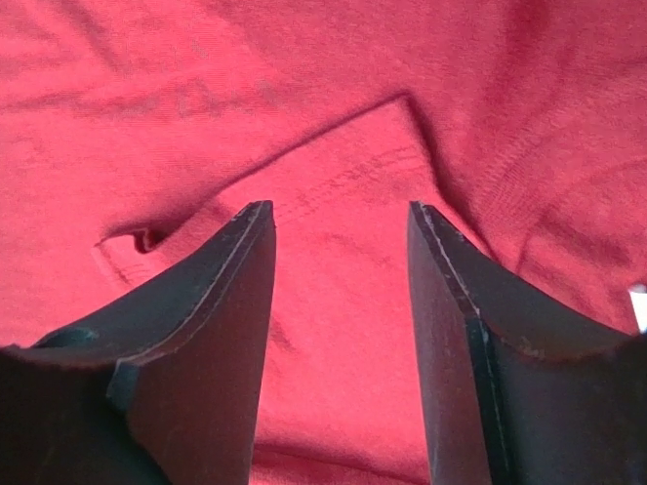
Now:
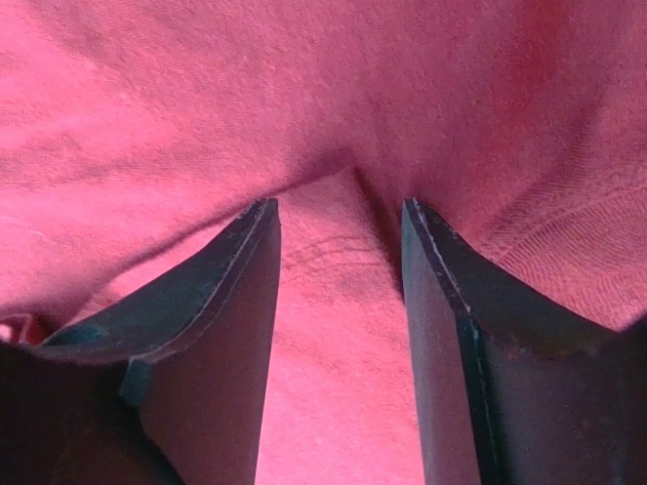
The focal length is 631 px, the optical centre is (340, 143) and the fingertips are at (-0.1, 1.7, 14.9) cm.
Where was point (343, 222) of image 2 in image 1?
[398, 137]
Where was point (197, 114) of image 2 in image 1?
[296, 60]
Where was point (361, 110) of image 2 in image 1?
[414, 55]
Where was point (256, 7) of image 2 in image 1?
out of view
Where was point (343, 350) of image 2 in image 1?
[392, 246]
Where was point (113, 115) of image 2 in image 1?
[235, 62]
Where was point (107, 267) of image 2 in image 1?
[212, 187]
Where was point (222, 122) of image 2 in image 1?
[314, 66]
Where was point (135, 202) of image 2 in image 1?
[241, 131]
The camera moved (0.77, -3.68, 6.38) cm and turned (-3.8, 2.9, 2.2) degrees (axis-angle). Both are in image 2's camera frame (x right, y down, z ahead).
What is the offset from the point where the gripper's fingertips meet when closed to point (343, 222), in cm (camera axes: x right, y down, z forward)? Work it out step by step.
Same point in image 1: (398, 137)
Lens distortion: small
Without the rotation = (398, 137) rotated by (3.8, -2.9, -2.2) degrees = (365, 94)
Parallax in y = 94 - 222 = -128 px
Pixels from centre = 94 - 143 = -49 px
Depth = (focal length · move down - pixels from centre · move ahead) / parallax = (631 · (-3.68) - (-49) · 6.38) / (-128) = (-2322.08 - (-312.62)) / (-128) = -2009.46 / (-128) = 15.7 cm
Right of the camera = (x - centre x) · depth / focal length = (343 - 340) · 15.7 / 631 = 0.1 cm
Down from the camera = (y - centre y) · depth / focal length = (222 - 143) · 15.7 / 631 = 2.0 cm
From the fingertips = (right, down, depth) - fingertips = (0.1, 2.0, 15.7) - (-0.1, 1.7, 14.9) = (0.2, 0.3, 0.8) cm
Between the fingers? yes
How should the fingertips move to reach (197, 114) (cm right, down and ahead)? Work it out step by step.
Same point in image 1: (296, 60)
Lens distortion: small
Without the rotation = (296, 60) rotated by (3.8, -2.9, -2.2) degrees = (259, 19)
Parallax in y = 19 - 114 = -95 px
Pixels from centre = 19 - 143 = -124 px
Depth = (focal length · move down - pixels from centre · move ahead) / parallax = (631 · (-3.68) - (-124) · 6.38) / (-95) = (-2322.08 - (-791.12)) / (-95) = -1530.96 / (-95) = 16.1 cm
Right of the camera = (x - centre x) · depth / focal length = (197 - 340) · 16.1 / 631 = -3.6 cm
Down from the camera = (y - centre y) · depth / focal length = (114 - 143) · 16.1 / 631 = -0.7 cm
From the fingertips = (right, down, depth) - fingertips = (-3.6, -0.7, 16.1) - (-0.1, 1.7, 14.9) = (-3.5, -2.4, 1.2) cm
Between the fingers? no
